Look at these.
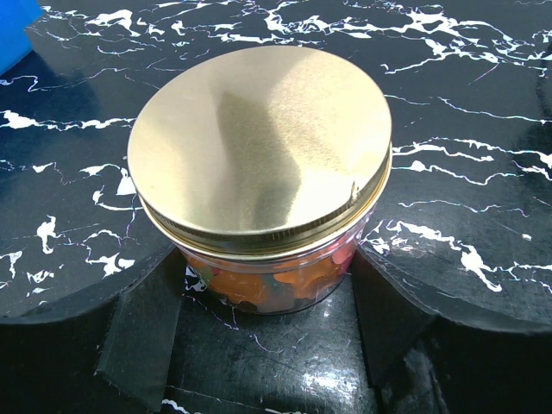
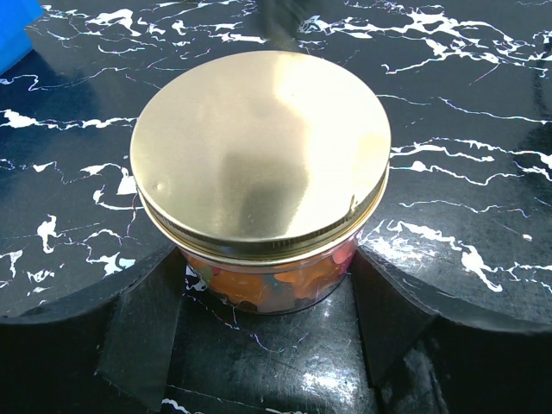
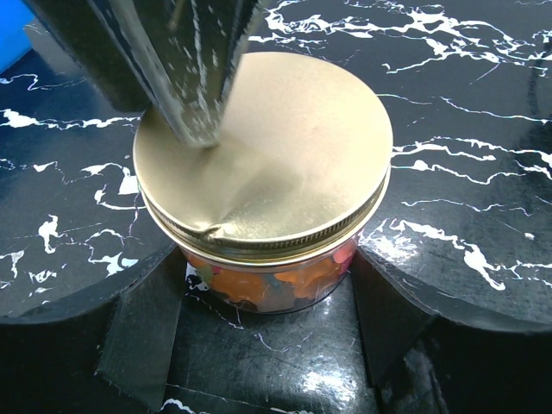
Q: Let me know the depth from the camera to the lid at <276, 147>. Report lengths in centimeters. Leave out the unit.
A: 10.1
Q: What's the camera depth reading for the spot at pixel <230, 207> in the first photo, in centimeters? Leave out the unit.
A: 8.8
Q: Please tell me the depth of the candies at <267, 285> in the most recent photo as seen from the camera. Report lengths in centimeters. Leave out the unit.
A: 11.0
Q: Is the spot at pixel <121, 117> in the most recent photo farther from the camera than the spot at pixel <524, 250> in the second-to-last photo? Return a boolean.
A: true
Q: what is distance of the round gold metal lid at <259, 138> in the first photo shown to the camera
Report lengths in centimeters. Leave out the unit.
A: 9.9
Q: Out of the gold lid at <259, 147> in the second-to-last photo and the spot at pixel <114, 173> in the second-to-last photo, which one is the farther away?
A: spot at pixel <114, 173> in the second-to-last photo
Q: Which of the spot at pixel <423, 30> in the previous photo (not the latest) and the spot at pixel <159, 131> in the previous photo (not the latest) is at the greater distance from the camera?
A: spot at pixel <423, 30> in the previous photo (not the latest)
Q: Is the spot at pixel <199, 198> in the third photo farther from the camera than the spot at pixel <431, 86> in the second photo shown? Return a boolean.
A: false
